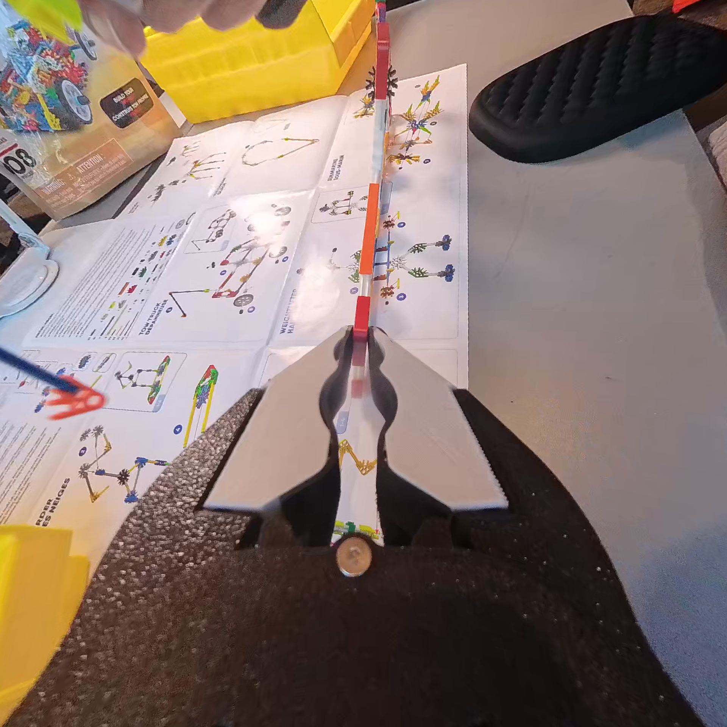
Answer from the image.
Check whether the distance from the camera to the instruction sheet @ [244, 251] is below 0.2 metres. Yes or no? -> no
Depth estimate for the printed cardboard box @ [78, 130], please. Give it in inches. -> 15.7 inches
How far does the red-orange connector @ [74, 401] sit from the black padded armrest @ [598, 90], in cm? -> 48.5 centimetres
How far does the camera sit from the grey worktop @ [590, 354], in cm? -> 16.5 centimetres
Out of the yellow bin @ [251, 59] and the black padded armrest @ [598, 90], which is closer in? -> the black padded armrest
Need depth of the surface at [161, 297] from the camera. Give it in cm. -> 29.2 centimetres
